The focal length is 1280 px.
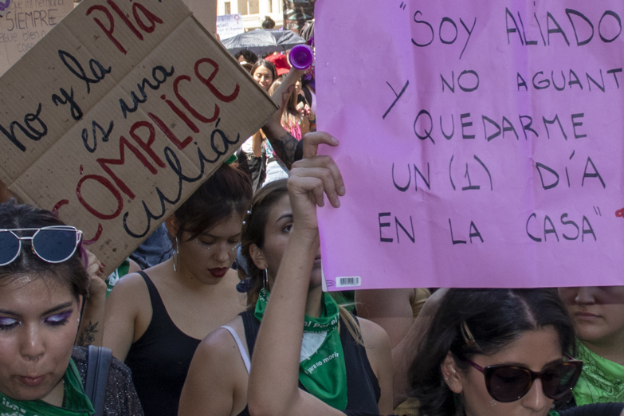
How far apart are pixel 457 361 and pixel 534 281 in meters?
0.23

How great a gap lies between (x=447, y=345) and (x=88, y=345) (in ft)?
3.63

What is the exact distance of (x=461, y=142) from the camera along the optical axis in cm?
255

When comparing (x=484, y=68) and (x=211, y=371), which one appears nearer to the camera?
(x=484, y=68)

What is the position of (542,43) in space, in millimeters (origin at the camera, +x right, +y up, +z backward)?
(462, 330, -2560)

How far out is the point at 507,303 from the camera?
254cm

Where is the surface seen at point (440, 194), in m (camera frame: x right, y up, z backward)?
(0.26, 0.03, -2.54)

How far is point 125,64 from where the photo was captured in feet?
11.6

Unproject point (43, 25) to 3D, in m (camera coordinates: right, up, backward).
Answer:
(-1.39, 0.95, -6.66)

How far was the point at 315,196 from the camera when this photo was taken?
2497 millimetres

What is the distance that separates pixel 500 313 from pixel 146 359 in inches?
58.7

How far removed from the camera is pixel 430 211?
8.34 ft

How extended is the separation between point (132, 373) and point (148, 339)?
0.11 metres

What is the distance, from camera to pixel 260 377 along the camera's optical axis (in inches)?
99.5

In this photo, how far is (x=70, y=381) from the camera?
2812mm

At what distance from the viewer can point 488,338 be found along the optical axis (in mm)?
2522

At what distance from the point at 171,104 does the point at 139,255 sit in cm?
208

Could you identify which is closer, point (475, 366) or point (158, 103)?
point (475, 366)

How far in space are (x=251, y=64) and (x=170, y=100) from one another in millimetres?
9630

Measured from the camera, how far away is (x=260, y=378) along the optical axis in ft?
8.29
